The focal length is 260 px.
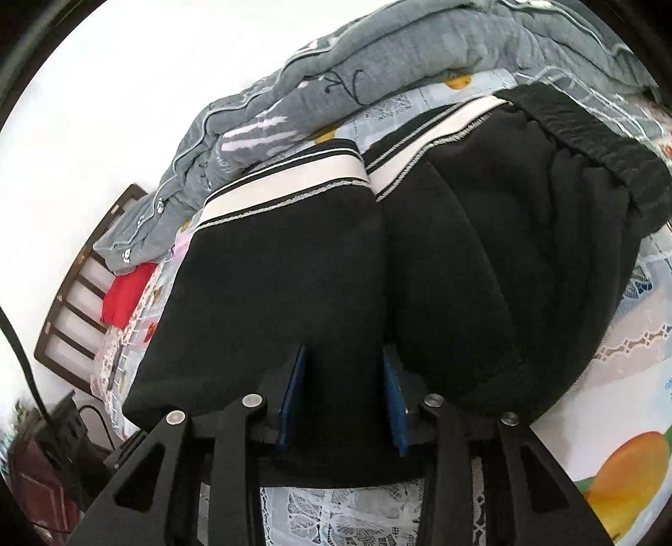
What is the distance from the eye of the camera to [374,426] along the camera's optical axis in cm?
10.3

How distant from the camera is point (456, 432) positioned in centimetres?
6.2

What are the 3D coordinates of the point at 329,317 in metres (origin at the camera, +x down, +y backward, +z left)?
(0.017, -0.138, 0.006)

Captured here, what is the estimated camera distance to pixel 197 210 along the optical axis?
65.5cm

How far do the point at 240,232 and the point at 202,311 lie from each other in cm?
7.3

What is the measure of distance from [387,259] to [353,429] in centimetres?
9.4

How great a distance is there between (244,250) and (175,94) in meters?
0.882

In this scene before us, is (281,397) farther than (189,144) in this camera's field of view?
No

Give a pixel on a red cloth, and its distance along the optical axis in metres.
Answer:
(126,294), 0.706 metres

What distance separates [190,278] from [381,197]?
0.559 ft

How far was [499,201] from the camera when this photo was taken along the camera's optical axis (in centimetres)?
11.6

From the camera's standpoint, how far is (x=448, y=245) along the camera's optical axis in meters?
0.131

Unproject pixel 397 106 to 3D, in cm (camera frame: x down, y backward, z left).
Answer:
(-27.5, -31.9, -8.7)

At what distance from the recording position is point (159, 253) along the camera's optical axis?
73.0 cm

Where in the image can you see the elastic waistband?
[588,139]

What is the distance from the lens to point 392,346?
121 millimetres

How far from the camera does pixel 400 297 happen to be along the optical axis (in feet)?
0.458

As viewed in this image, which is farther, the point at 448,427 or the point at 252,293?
the point at 252,293

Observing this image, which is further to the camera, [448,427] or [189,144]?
[189,144]

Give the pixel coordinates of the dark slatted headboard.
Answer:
(72,319)
